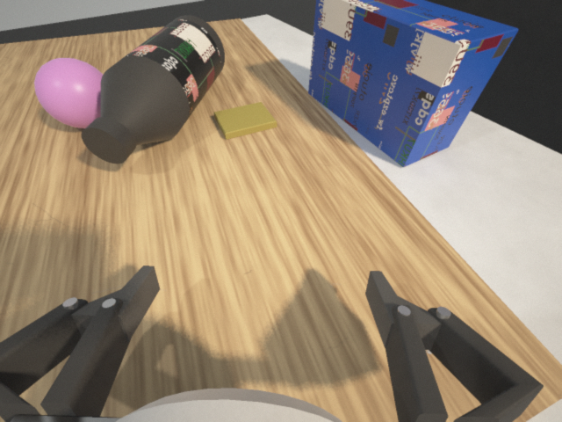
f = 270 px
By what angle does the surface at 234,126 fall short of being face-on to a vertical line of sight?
1 degree

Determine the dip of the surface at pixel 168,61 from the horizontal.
36 degrees

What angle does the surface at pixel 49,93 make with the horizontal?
62 degrees

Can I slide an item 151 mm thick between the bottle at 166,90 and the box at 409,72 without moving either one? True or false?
false

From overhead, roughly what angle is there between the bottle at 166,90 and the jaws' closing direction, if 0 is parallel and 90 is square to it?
82 degrees

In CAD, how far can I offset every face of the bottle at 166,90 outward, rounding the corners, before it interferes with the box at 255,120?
16 mm

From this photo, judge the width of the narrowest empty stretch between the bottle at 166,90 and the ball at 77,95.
11 mm

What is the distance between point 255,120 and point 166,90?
81 mm

